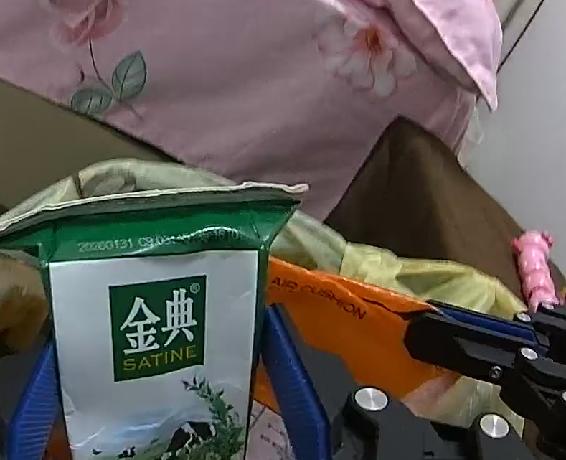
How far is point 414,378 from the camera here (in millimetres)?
166

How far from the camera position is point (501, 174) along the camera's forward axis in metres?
1.674

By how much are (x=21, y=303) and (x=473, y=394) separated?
192mm

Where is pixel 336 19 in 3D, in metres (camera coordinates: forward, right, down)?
(0.412, 0.064, -0.210)

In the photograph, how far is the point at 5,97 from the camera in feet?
1.666

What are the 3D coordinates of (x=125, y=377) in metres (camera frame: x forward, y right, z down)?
(0.099, -0.037, 0.037)

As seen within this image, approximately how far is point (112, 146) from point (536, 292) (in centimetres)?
50.6

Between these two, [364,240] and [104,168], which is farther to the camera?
[364,240]

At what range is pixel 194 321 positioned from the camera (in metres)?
0.106

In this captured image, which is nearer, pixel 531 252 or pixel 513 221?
pixel 531 252

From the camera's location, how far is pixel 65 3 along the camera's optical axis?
1.240 ft

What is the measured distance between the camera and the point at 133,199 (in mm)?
102

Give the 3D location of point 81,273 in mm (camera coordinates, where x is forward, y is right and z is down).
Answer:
(92, -45, 10)

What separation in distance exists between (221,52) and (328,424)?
1.430 feet

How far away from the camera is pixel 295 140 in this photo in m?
0.489

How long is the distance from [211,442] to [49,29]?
0.517 metres

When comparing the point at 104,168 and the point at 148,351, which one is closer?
the point at 148,351

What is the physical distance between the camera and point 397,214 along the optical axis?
0.345 metres

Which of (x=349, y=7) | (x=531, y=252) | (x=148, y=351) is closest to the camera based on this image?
(x=148, y=351)

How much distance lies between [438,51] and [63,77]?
17.28 inches

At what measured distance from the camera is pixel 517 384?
132 mm

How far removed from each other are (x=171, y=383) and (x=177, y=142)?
17.47 inches

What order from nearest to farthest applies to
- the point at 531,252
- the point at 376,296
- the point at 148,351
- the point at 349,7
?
the point at 148,351 → the point at 376,296 → the point at 531,252 → the point at 349,7
